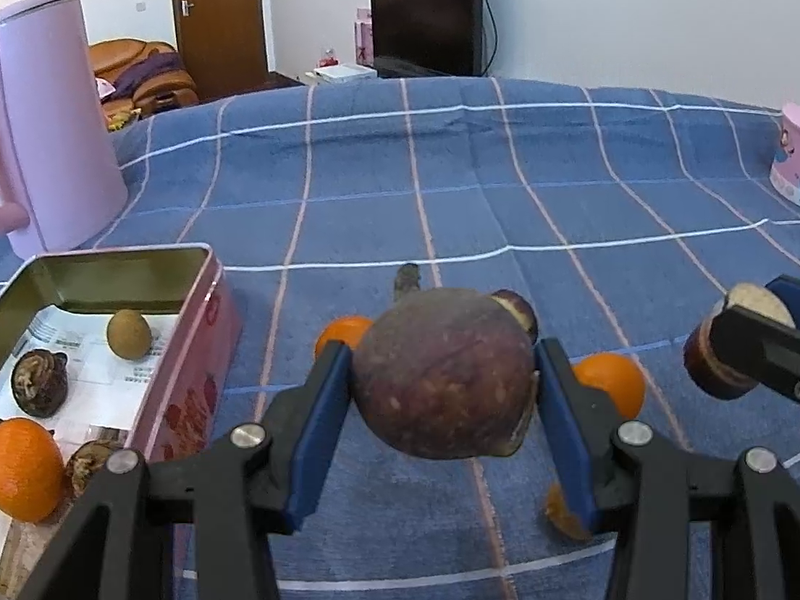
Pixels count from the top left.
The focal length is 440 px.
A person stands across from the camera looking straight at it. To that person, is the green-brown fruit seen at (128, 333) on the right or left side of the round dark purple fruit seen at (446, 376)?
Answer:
right
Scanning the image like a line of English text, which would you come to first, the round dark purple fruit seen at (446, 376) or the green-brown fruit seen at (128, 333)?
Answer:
the green-brown fruit
